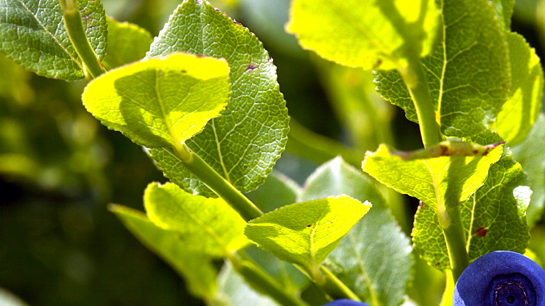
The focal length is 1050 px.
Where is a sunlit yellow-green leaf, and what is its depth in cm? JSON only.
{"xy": [160, 98], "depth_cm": 7.9}
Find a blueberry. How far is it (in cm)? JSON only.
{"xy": [504, 304], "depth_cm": 8.0}
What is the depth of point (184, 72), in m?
0.077
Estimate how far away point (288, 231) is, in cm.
8.2
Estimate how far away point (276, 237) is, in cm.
8.3
